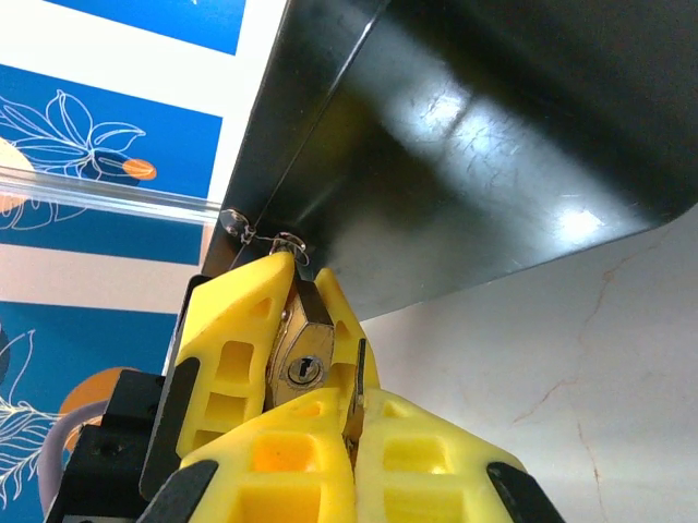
Prompt: Find the distance between the brass padlock at x=300, y=351 and the camera.
Response: The brass padlock at x=300, y=351 sits about 0.106m away.

Prompt: I want the depth gap: how far behind the spot at x=148, y=396 is the spot at x=40, y=324?
Response: It's 0.577m farther away.

Prompt: How much farther into the scene does the spot at x=33, y=63 lie than the spot at x=275, y=382?
Response: About 0.496m.

Prompt: Range to the spot at x=505, y=348?
Response: Roughly 0.216m.

Prompt: How far is the spot at x=40, y=324 to the brass padlock at x=300, y=351?
Response: My estimate is 0.819m.

Prompt: At what distance from the camera does the spot at x=224, y=65 appear?
Response: Approximately 0.628m.

